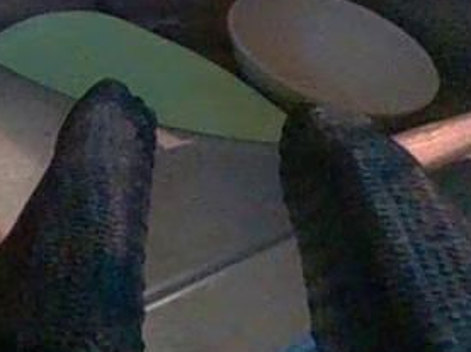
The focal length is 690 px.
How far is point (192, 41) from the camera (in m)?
0.533
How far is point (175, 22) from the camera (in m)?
0.544
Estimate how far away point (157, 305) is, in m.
0.122
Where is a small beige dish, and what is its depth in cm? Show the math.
Position in the image: (310, 46)
Edge pixels: (230, 35), (433, 67)
Size in the image = sqrt((433 - 230)^2 + (67 - 35)^2) = 206 px
Physical size ≈ 16.3 cm
Distance from the camera = focal length * physical size / size in the image = 690 * 16.3 / 206 = 54.6 cm
